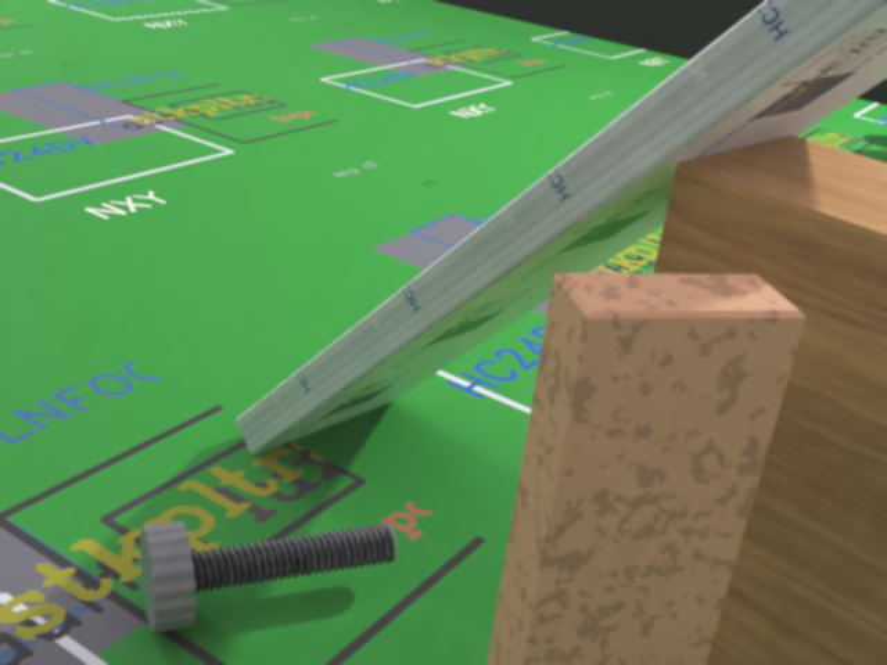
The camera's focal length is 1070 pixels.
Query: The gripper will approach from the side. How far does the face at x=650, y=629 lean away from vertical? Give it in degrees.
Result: 0
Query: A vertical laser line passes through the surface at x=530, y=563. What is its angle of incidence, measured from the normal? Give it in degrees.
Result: 90
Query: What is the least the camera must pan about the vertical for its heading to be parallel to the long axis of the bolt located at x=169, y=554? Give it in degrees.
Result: 65
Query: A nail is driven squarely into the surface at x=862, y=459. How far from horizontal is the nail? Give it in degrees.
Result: 0
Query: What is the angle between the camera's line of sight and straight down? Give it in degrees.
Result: 64
